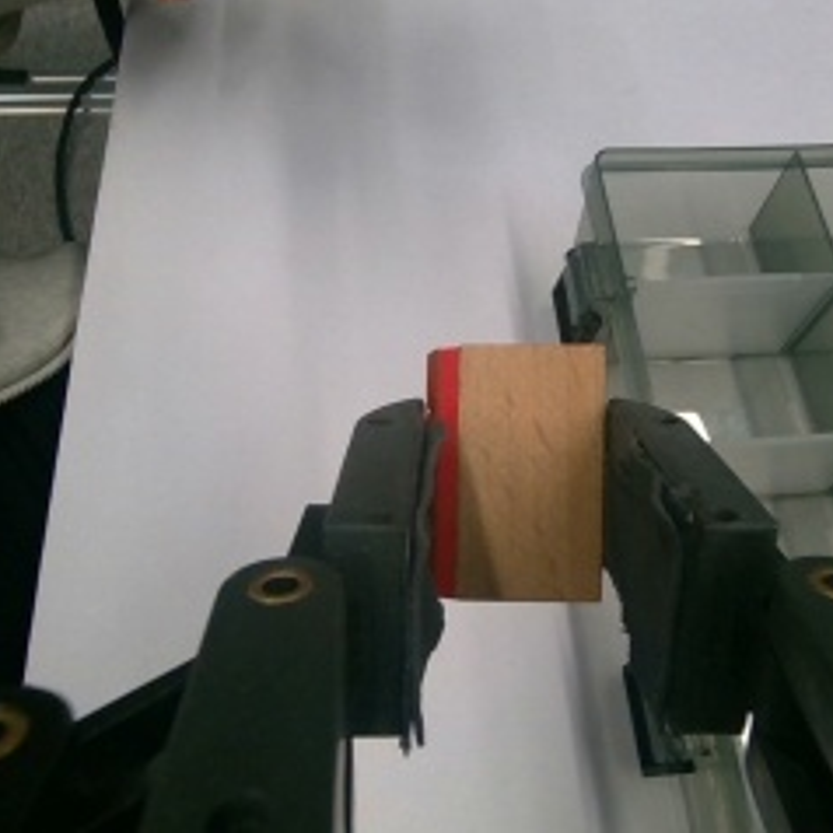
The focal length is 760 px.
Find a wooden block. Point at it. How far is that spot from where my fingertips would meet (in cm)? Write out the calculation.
Where the fingertips would meet: at (510, 457), depth: about 11.2 cm
Wooden block: at (516, 393), depth: about 8.7 cm
Ahead = object depth - fingertip depth = 8.7 - 11.2 = -2.5 cm
Right of the fingertips: about -0.1 cm
Down from the fingertips: about -0.9 cm
Straight-line distance = sqrt(ahead^2 + right^2 + down^2) = sqrt((-2.5)^2 + (-0.1)^2 + (-0.9)^2) = 2.7 cm
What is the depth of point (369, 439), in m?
0.090
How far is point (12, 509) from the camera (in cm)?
26.7
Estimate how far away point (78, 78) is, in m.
1.238
